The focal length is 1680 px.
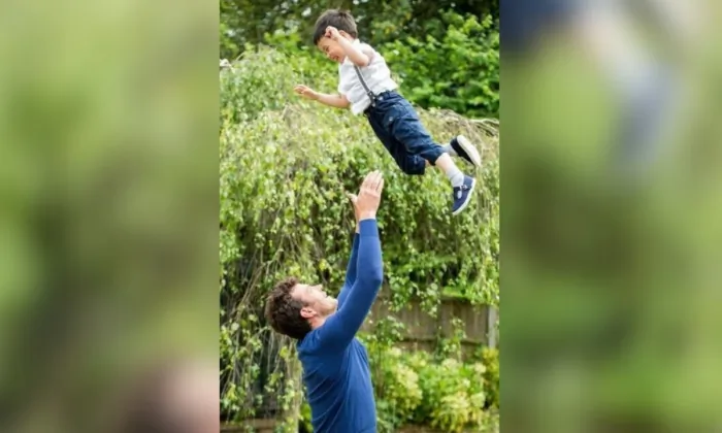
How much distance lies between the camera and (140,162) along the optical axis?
3.62 metres

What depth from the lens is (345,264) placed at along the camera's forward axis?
4.96 m

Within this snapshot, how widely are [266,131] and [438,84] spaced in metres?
0.57

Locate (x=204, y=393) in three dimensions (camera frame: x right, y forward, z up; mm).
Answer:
(-350, 3756, -396)

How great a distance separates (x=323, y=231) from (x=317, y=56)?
0.52 metres

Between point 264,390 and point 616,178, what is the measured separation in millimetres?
1639

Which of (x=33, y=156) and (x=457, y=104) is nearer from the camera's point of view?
(x=33, y=156)

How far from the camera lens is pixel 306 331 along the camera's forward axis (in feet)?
16.0

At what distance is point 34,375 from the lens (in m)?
3.53

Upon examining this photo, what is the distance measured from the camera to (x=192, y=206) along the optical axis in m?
3.67

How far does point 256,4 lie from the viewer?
471cm

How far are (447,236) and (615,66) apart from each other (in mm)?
1488

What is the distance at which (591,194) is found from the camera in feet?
12.5

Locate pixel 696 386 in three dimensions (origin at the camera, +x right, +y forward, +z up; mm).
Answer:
(754, 3768, -381)

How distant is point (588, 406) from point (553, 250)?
37 cm

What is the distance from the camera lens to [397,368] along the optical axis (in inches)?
199

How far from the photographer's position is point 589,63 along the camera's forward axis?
12.4ft

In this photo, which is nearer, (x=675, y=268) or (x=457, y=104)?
(x=675, y=268)

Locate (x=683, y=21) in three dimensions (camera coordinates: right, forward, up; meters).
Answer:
(0.72, 3.73, 0.43)

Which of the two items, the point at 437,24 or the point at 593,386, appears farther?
the point at 437,24

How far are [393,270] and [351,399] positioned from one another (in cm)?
45
